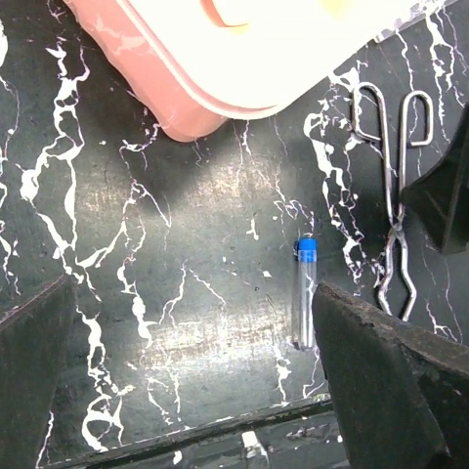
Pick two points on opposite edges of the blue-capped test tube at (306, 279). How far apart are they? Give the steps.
Actual size ~ 8.3 cm
Opposite edges: (303, 348), (308, 238)
Apparent size = sqrt((308 - 303)**2 + (348 - 238)**2) = 110 px
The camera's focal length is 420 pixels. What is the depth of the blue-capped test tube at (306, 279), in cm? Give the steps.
Depth = focal length * actual size / apparent size = 420 * 8.3 / 110 = 31.7 cm
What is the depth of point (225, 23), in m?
0.164
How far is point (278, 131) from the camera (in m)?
0.325
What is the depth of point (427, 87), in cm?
35.9
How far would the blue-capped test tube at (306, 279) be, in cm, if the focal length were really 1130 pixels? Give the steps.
Depth = focal length * actual size / apparent size = 1130 * 8.3 / 110 = 85.3 cm
